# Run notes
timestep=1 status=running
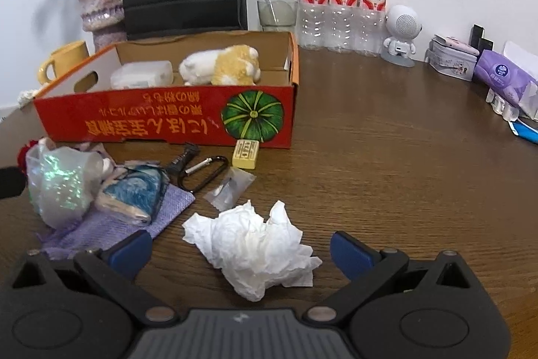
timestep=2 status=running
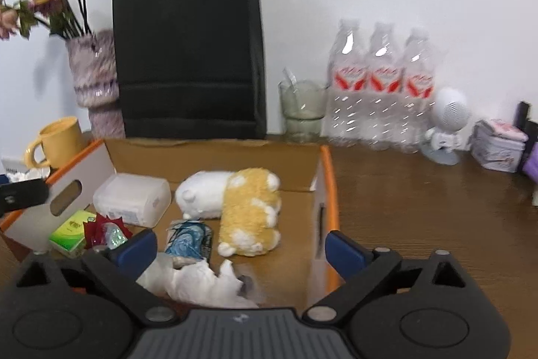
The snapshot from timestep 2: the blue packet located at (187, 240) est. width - 0.047 meters.
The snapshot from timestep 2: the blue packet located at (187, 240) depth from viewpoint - 0.266 meters.
